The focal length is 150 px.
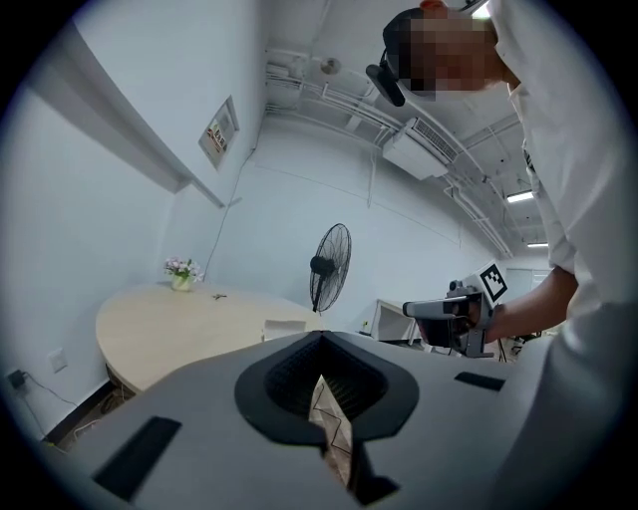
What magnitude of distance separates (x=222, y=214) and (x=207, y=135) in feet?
3.151

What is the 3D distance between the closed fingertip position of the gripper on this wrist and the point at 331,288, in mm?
1305

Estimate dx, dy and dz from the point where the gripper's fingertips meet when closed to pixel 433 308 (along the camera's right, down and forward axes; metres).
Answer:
(0.178, 0.033, 0.096)

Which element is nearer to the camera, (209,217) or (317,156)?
(209,217)

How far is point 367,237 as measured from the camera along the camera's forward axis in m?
2.116

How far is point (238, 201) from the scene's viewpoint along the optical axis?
5.579 feet

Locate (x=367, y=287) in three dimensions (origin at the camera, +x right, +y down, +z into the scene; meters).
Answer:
(0.690, 0.458, 2.106)

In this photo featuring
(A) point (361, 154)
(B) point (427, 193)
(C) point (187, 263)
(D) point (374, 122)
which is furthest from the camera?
(B) point (427, 193)

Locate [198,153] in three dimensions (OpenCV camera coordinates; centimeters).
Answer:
(-88.6, -75.1, 79.9)

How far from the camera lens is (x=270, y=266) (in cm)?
179.6

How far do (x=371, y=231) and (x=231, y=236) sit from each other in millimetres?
1893

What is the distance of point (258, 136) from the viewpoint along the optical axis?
1735mm

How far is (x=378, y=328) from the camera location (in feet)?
6.961

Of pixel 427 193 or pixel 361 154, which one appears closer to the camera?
pixel 361 154

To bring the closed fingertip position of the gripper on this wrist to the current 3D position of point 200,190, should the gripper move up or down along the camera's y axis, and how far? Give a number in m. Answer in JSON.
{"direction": "up", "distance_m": 0.631}

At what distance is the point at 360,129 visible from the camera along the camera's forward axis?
2.031 meters

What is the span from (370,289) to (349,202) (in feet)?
4.252

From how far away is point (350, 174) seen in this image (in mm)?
2065

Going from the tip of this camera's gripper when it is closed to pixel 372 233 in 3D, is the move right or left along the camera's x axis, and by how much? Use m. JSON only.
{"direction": "right", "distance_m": 0.766}

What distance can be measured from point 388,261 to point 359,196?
107.7 cm

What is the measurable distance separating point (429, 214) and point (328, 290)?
253.6 cm

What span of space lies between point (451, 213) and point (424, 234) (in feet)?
3.862

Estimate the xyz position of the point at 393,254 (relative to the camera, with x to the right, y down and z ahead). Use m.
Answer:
(1.153, -0.023, 2.227)

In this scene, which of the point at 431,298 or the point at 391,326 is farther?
the point at 431,298

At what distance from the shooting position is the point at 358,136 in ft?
6.504

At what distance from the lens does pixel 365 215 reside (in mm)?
2115

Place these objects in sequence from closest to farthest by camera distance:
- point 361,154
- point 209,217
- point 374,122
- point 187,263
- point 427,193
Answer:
1. point 187,263
2. point 209,217
3. point 374,122
4. point 361,154
5. point 427,193
